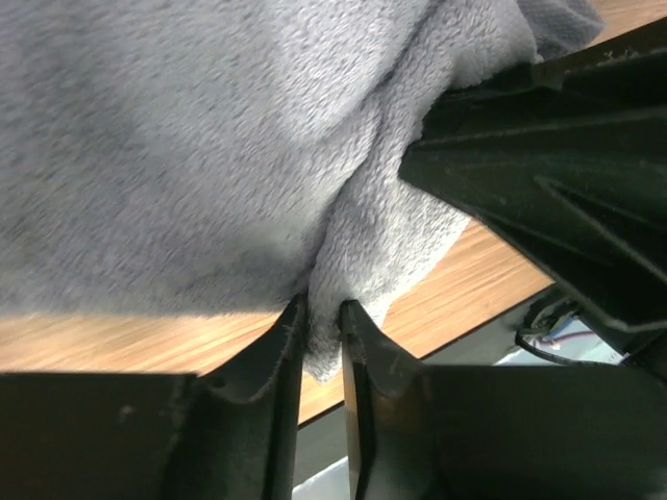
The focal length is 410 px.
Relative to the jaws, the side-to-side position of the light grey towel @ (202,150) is 2.8 cm to the left.
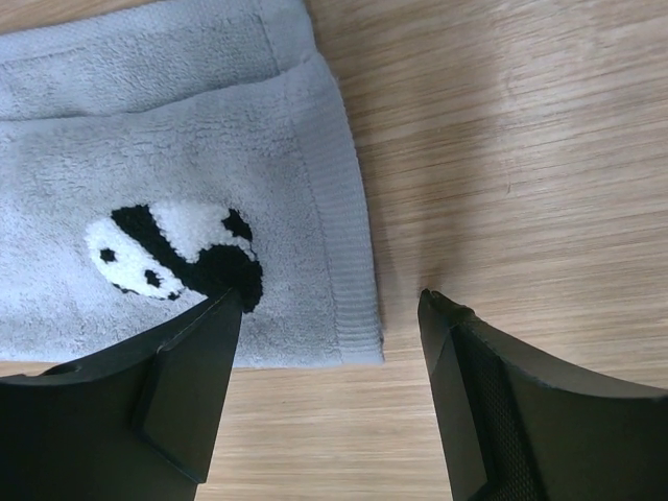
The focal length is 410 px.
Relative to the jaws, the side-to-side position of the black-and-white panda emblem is 6.1 cm to the left.
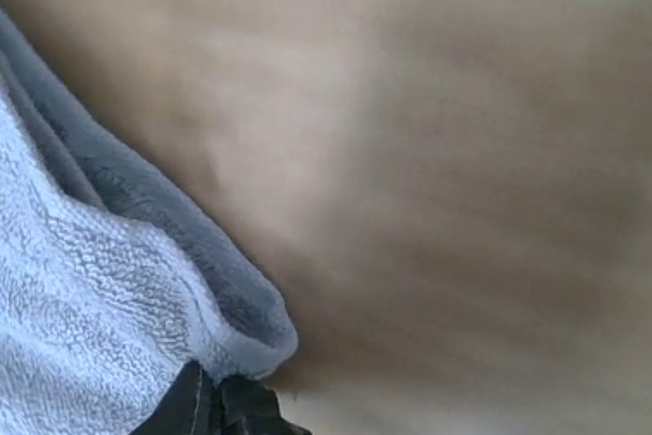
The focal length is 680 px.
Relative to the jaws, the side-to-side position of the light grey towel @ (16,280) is 5.1 cm to the left.
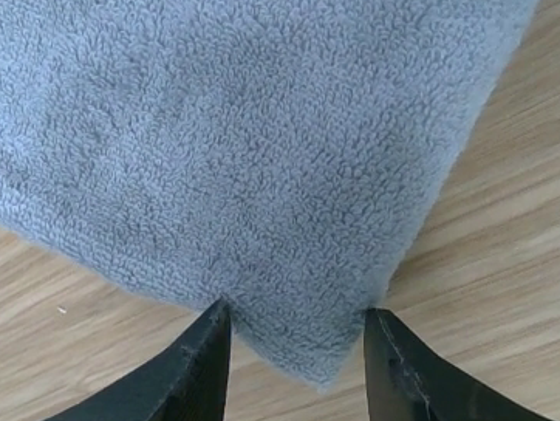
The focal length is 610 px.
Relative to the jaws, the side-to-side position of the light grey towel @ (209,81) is 2.0 cm to the left.
